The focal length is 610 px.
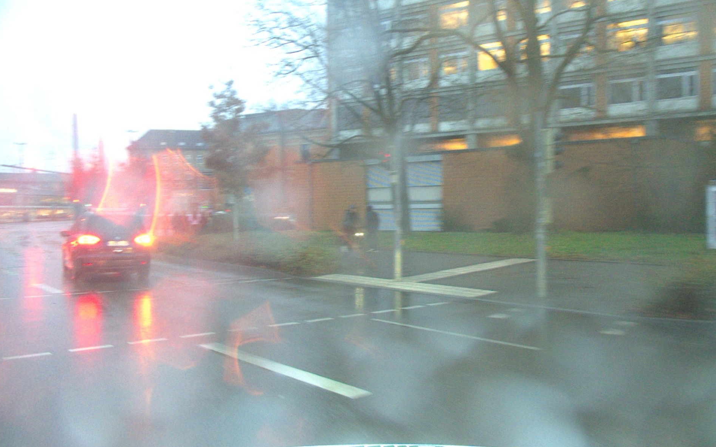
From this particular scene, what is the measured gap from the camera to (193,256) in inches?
958

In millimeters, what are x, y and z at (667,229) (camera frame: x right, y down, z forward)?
(13797, 261, 27012)

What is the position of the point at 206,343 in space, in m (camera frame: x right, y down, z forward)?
(-1.91, 1.44, 7.71)

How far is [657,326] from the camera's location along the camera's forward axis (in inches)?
382

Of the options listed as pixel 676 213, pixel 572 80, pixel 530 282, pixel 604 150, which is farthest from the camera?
pixel 604 150

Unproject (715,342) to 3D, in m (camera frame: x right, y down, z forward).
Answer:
(4.54, 1.45, 7.71)

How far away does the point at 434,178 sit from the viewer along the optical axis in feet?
127

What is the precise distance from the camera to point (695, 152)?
2754 cm

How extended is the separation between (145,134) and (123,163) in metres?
2.07

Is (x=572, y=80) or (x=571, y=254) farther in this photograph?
(x=572, y=80)

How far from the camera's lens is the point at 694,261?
9.32m

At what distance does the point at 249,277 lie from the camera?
64.4 ft

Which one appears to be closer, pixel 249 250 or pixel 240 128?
pixel 249 250

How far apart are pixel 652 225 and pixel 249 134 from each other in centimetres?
1872

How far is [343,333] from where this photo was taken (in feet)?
28.3

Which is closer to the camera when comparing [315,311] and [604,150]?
[315,311]

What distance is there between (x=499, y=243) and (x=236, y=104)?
10556 millimetres

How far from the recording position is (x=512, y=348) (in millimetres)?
7431

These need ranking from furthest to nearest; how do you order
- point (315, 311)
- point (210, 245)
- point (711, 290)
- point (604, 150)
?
point (604, 150)
point (210, 245)
point (315, 311)
point (711, 290)

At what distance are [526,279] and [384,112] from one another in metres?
14.4

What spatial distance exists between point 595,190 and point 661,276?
24.5 metres

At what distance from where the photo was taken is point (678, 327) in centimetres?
942

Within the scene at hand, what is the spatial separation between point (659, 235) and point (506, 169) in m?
11.9
